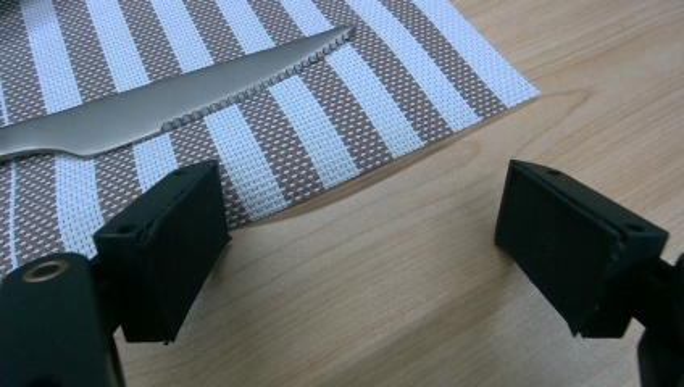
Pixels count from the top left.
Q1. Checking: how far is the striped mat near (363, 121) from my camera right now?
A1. That's 11.5 cm.

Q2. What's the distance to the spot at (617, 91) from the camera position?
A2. Close to 12.3 cm.

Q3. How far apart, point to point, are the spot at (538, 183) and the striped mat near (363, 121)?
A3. Estimated: 5.7 cm.

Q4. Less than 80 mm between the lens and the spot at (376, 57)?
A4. Nope

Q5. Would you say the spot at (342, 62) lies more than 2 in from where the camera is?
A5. Yep

